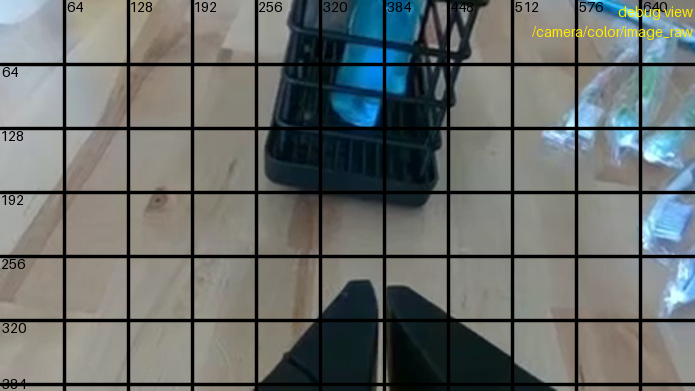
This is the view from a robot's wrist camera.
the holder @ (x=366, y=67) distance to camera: 29.1 cm
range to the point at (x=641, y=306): 26.0 cm
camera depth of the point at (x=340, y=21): 28.5 cm
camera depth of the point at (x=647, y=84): 41.5 cm
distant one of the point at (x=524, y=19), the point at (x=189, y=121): The point at (x=524, y=19)
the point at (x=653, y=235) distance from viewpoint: 29.5 cm
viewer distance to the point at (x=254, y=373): 21.2 cm
